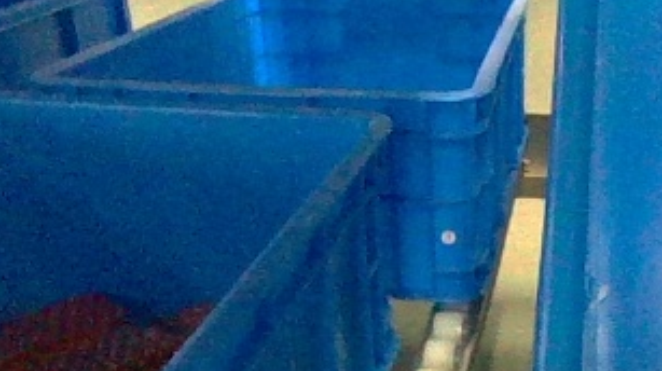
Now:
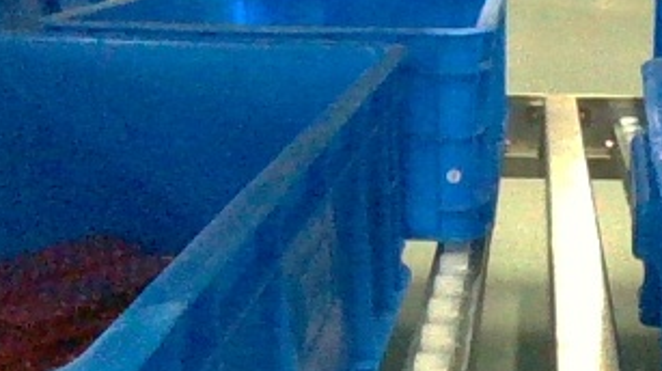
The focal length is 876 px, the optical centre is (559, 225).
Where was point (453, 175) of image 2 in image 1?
[448, 237]
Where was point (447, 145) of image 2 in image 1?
[441, 208]
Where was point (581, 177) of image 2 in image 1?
hidden
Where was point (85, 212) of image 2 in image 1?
[79, 271]
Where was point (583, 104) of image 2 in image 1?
hidden
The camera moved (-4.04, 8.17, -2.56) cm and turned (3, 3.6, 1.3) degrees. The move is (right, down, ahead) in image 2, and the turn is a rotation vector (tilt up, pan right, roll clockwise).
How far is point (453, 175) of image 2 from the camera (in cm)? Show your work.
Match in image 1: (448, 237)
Lens distortion: small
Without the rotation = (448, 237) rotated by (-3, -3.6, -1.3) degrees = (392, 286)
Shift in y = 286 − 175 = 111 px
Pixels from centre = 286 − 225 = 61 px
Depth = (focal length × move down − pixels from centre × move ahead) ÷ shift = (876 × 8.17 − 61 × (-2.56)) ÷ 111 = (7156.92 − (-156.16)) ÷ 111 = 7313.08 ÷ 111 = 65.9 cm
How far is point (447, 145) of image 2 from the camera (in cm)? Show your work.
Match in image 1: (441, 208)
Lens distortion: small
Without the rotation = (441, 208) rotated by (-3, -3.6, -1.3) degrees = (384, 257)
Shift in y = 257 − 145 = 112 px
Pixels from centre = 257 − 225 = 32 px
Depth = (focal length × move down − pixels from centre × move ahead) ÷ shift = (876 × 8.17 − 32 × (-2.56)) ÷ 112 = (7156.92 − (-81.92)) ÷ 112 = 7238.84 ÷ 112 = 64.6 cm
